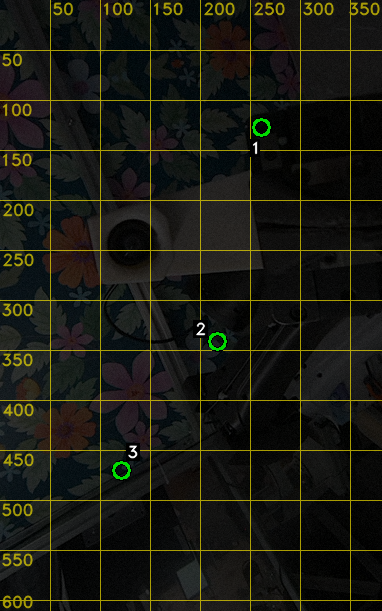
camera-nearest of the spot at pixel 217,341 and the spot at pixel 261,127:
the spot at pixel 261,127
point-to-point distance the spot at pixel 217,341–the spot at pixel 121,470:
26.6cm
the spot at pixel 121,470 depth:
74.8cm
